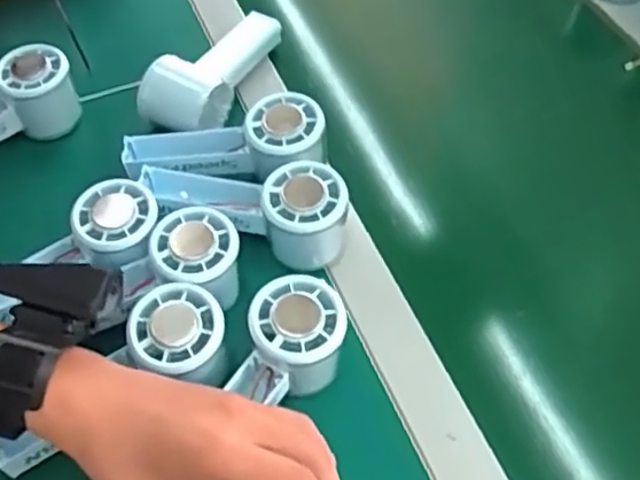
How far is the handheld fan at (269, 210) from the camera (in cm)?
50.9
